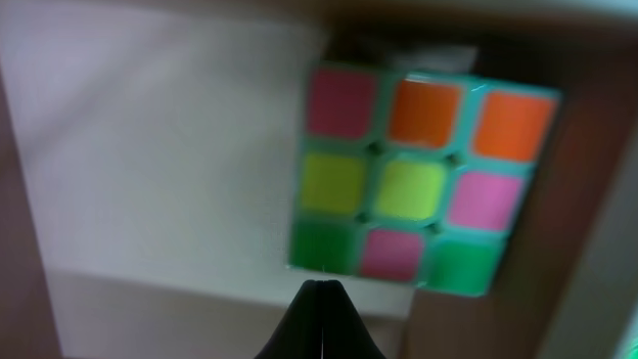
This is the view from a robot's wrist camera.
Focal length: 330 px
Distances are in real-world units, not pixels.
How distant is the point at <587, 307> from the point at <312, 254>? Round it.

About 6 centimetres

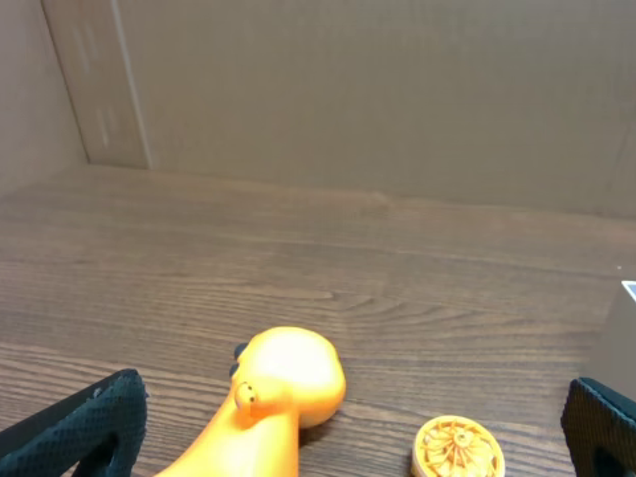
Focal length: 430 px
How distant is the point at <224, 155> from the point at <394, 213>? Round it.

About 27 centimetres

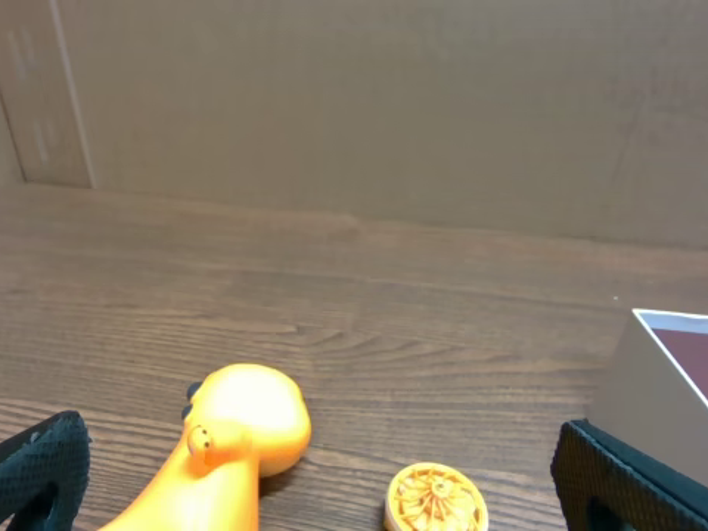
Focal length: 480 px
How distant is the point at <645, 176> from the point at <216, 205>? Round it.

About 52 centimetres

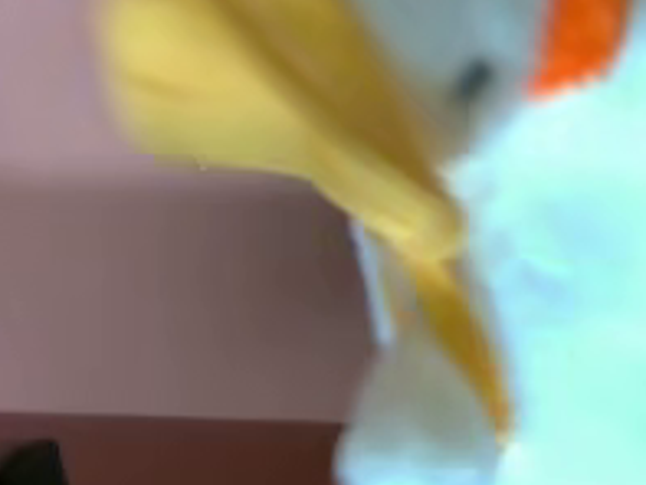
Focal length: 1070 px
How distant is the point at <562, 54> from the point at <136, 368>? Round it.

About 17 centimetres

